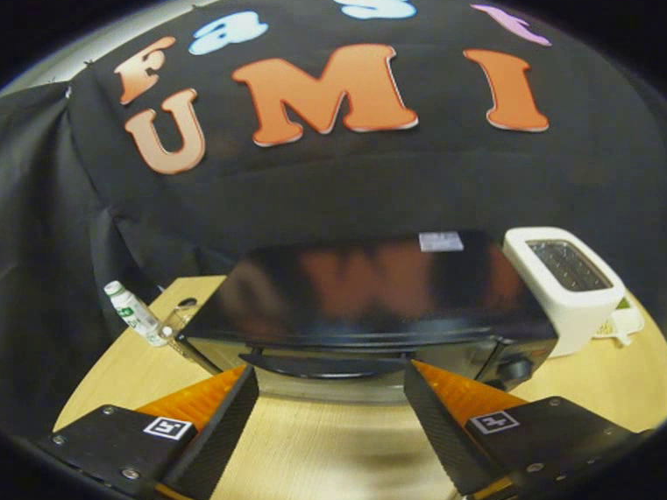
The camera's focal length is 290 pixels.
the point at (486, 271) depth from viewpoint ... 0.30 metres
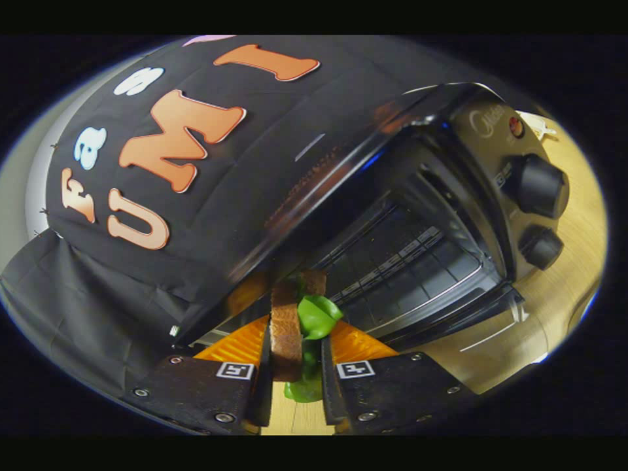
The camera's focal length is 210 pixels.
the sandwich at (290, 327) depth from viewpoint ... 0.10 metres
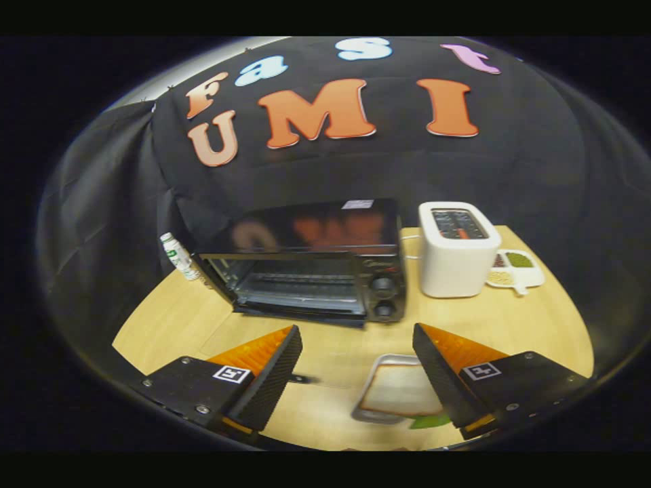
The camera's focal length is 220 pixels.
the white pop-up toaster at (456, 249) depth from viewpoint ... 0.29 metres
